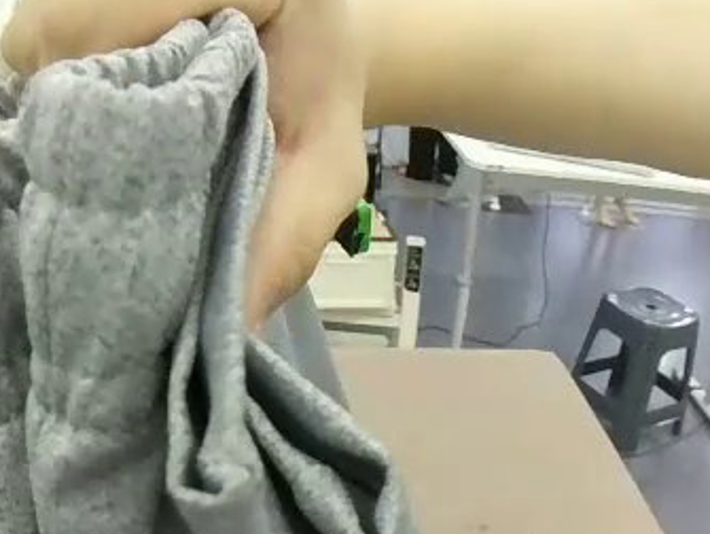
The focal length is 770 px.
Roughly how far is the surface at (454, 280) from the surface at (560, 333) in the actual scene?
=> About 58.8 centimetres apart.
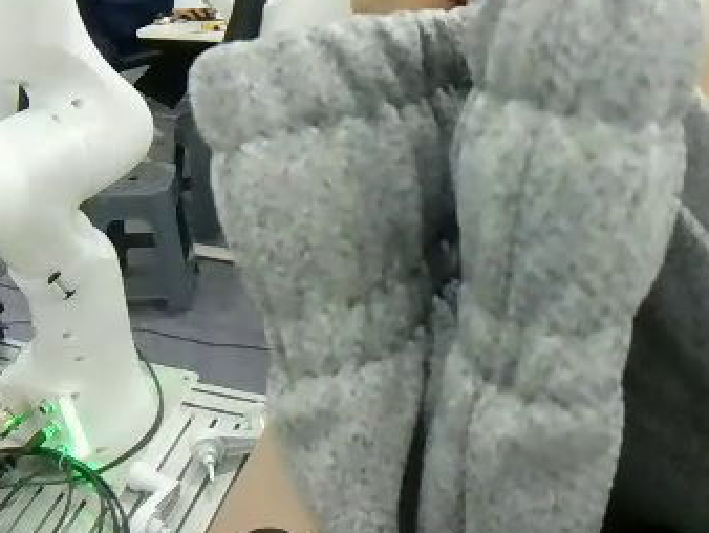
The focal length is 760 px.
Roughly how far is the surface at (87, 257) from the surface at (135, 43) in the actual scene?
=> About 196.6 centimetres apart.
